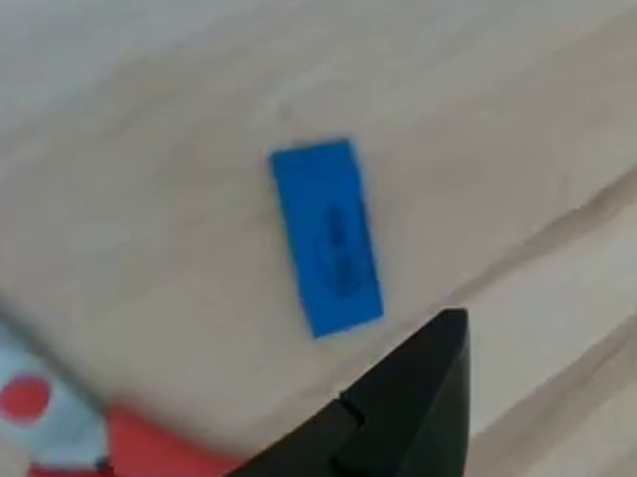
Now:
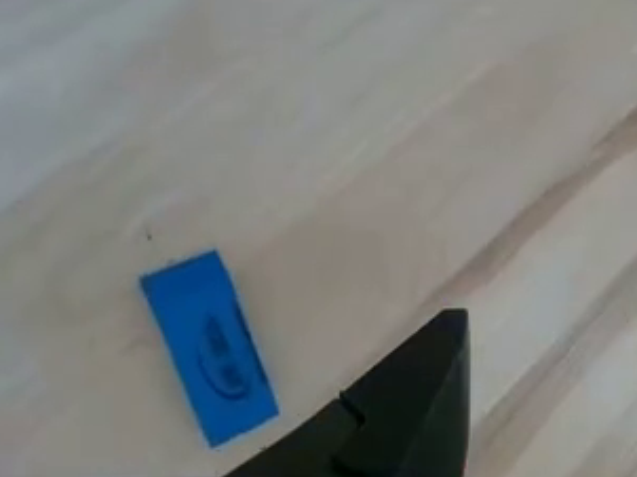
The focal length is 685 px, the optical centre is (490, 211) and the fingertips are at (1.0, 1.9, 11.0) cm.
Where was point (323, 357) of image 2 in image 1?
[432, 271]
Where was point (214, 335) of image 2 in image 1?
[334, 226]
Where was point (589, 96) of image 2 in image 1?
out of view
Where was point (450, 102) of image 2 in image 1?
[598, 29]
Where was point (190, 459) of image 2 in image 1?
[292, 344]
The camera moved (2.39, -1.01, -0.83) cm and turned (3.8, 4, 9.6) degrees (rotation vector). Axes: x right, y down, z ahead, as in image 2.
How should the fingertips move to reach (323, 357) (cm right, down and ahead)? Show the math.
Same point in image 1: (432, 271)
Lens distortion: small
With the camera's turn undone = (432, 271) rotated by (-3.8, -4, -9.6) degrees = (398, 331)
Shift in x = 398 - 323 = 75 px
Pixels from centre = 398 - 490 = -92 px
Depth = (focal length * move right - pixels from centre * move ahead) / shift = (685 * 2.39 - (-92) * (-0.83)) / 75 = (1637.15 - 76.36) / 75 = 1560.79 / 75 = 20.8 cm
Right of the camera = (x - centre x) * depth / focal length = (323 - 490) * 20.8 / 685 = -5.1 cm
Down from the camera = (y - centre y) * depth / focal length = (357 - 211) * 20.8 / 685 = 4.4 cm
From the fingertips = (right, down, depth) - fingertips = (-5.1, 4.4, 20.8) - (1.0, 1.9, 11.0) = (-6.1, 2.5, 9.8) cm
Would closing now pinch that exact spot? no
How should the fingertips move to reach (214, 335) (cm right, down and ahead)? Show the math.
Same point in image 1: (334, 226)
Lens distortion: small
With the camera's turn undone = (334, 226) rotated by (-3.8, -4, -9.6) degrees = (291, 303)
Shift in x = 291 - 214 = 77 px
Pixels from centre = 291 - 490 = -199 px
Depth = (focal length * move right - pixels from centre * move ahead) / shift = (685 * 2.39 - (-199) * (-0.83)) / 77 = (1637.15 - 165.17) / 77 = 1471.98 / 77 = 19.1 cm
Right of the camera = (x - centre x) * depth / focal length = (214 - 490) * 19.1 / 685 = -7.7 cm
Down from the camera = (y - centre y) * depth / focal length = (335 - 211) * 19.1 / 685 = 3.5 cm
From the fingertips = (right, down, depth) - fingertips = (-7.7, 3.5, 19.1) - (1.0, 1.9, 11.0) = (-8.7, 1.6, 8.1) cm
Would closing now pinch that exact spot? no
